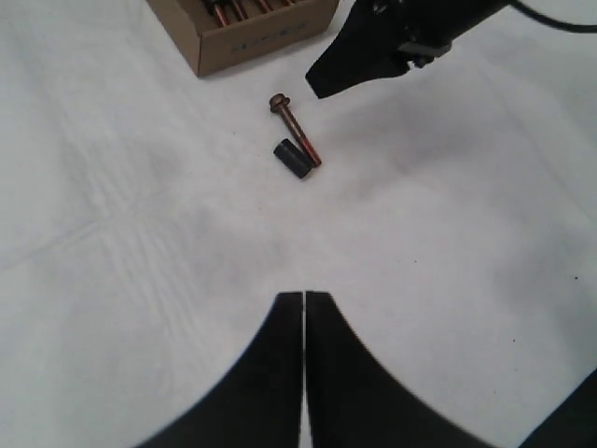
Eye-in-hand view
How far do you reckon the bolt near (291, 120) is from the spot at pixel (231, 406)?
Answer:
34.9 cm
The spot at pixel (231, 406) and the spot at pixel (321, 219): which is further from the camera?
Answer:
the spot at pixel (321, 219)
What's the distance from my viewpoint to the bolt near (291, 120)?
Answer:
40.2 cm
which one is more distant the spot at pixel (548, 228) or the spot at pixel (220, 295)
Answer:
the spot at pixel (548, 228)
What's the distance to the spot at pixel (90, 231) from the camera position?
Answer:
33.2 cm
